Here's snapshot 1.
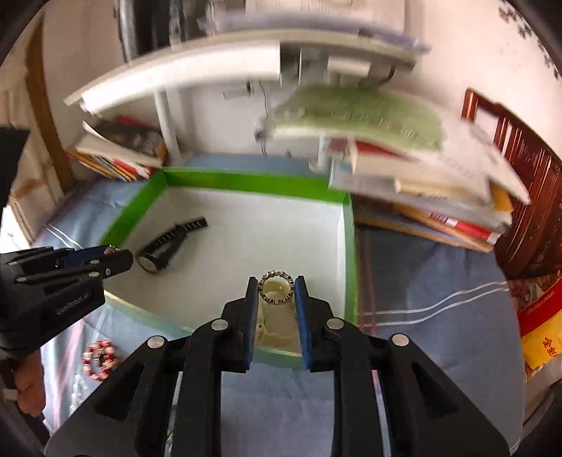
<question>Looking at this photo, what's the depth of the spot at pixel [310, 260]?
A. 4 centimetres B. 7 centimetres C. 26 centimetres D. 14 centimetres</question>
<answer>C. 26 centimetres</answer>
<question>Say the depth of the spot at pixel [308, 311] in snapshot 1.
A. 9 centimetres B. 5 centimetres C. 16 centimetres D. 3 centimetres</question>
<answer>A. 9 centimetres</answer>
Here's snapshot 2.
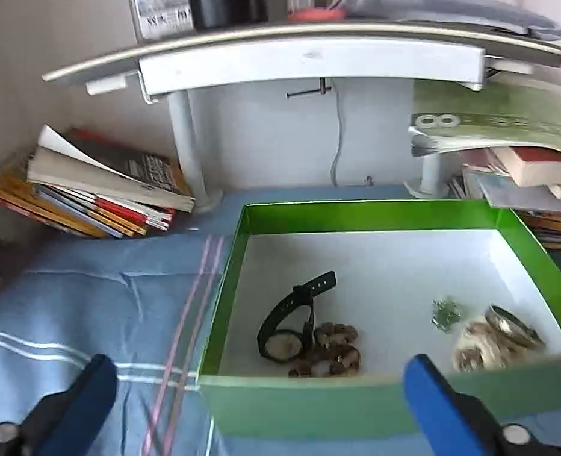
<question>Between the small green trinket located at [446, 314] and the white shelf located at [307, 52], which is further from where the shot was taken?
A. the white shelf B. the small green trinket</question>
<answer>B. the small green trinket</answer>
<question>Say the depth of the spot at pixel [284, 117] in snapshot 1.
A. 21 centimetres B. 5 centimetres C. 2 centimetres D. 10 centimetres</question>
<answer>A. 21 centimetres</answer>
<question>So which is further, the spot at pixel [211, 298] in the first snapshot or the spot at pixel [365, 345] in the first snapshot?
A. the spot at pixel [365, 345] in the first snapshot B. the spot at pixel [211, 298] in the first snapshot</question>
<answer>B. the spot at pixel [211, 298] in the first snapshot</answer>
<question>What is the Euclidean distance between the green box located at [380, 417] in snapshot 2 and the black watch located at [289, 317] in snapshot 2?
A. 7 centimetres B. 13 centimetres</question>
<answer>B. 13 centimetres</answer>
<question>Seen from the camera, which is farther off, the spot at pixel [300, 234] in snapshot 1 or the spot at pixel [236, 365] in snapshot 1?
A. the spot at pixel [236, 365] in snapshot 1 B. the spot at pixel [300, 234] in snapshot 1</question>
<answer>B. the spot at pixel [300, 234] in snapshot 1</answer>
